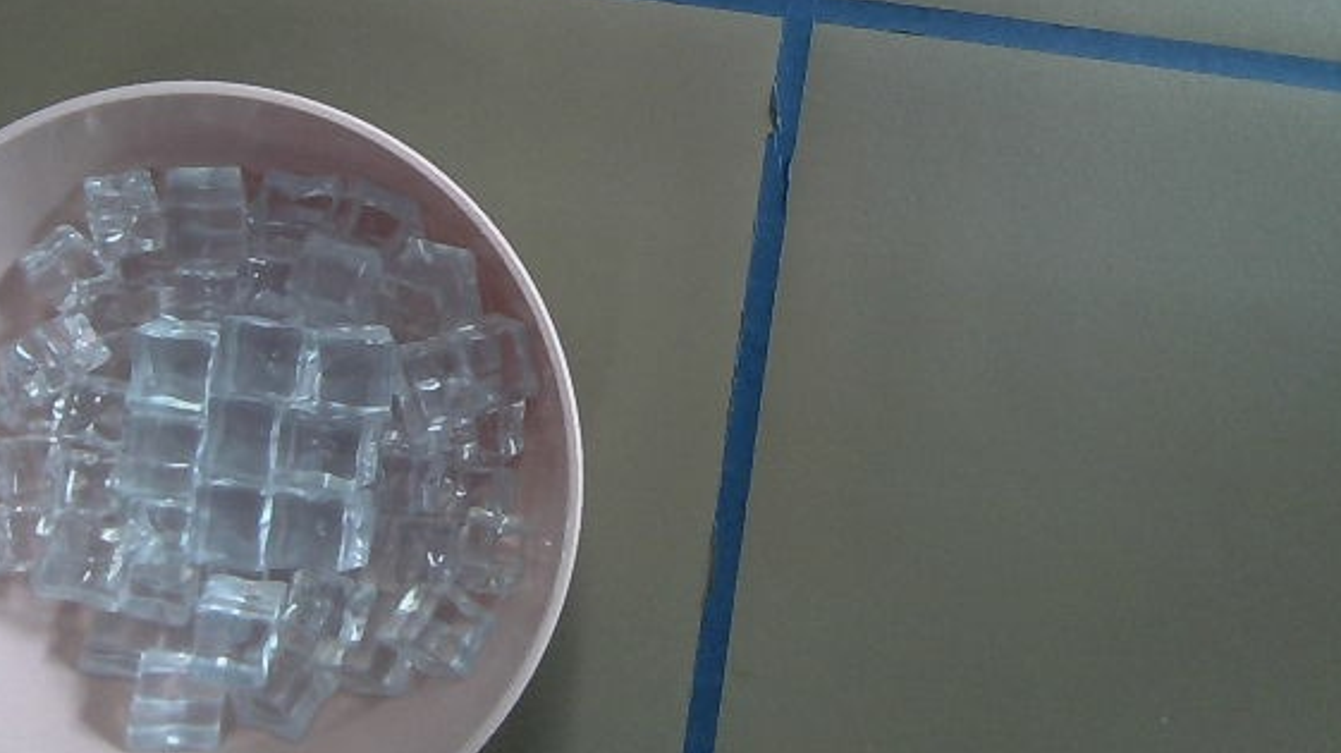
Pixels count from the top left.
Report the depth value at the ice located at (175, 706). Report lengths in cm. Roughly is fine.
It's about 32 centimetres away.
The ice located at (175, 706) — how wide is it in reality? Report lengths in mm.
It measures about 26 millimetres.
